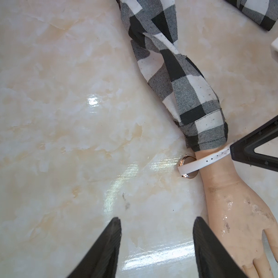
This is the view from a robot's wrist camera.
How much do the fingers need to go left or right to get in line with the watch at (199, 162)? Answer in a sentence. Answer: The lateral offset of the watch at (199, 162) from the gripper fingertips is 0.048 metres right.
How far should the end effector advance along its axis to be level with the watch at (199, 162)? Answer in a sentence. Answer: To be level with the watch at (199, 162), the gripper must still advance 0.092 metres.
